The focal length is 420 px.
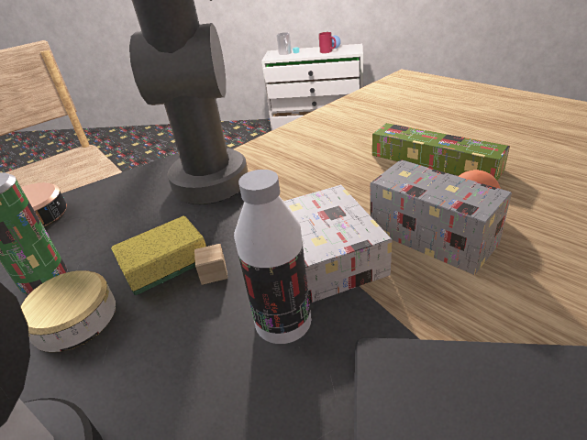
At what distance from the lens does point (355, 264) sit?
418mm

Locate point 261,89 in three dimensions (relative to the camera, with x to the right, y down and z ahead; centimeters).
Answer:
(-20.7, -85.6, 275.1)

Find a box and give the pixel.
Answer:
[339, 242]

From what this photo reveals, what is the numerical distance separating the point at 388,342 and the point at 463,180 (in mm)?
203

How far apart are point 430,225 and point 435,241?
1.9 cm

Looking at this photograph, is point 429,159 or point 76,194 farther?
point 76,194

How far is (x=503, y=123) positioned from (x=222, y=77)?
0.48 m

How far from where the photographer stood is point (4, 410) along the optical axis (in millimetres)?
230

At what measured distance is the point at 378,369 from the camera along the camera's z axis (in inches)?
13.57

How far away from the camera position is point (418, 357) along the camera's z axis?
13.77 inches

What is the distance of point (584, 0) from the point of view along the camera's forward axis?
225.4cm

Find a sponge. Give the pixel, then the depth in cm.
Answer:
(159, 254), 46.0 cm

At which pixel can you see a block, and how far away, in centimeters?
(210, 264), 45.0 centimeters

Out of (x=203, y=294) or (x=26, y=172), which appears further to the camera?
(x=26, y=172)

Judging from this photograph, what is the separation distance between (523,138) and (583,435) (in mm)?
490

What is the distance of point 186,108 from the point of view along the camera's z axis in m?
0.53

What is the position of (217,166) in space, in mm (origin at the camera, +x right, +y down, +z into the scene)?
(-107, -76, 594)

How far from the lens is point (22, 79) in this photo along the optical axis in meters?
1.43

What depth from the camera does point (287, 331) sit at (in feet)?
1.25

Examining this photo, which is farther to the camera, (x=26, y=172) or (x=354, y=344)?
(x=26, y=172)
